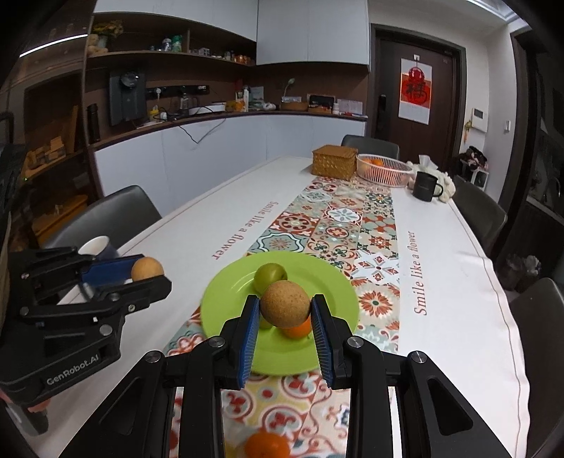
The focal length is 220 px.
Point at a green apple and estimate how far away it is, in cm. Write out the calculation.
Position in the image: (271, 272)
Opposite edges: (253, 285), (283, 267)
Apparent span = √((283 − 253)² + (285 − 267)²) = 35 px
Actual span ≈ 4.9 cm
Distance from the camera = focal length × actual span ÷ apparent span = 220 × 4.9 ÷ 35 = 30.8 cm
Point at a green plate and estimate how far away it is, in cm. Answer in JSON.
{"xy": [279, 355], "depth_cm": 23.0}
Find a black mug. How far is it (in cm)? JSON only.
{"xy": [425, 181], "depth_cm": 64.7}
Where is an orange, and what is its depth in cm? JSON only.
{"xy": [300, 331], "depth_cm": 24.1}
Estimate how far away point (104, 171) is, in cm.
66.4
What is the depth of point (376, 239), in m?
0.461
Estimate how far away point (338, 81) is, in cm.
158.6
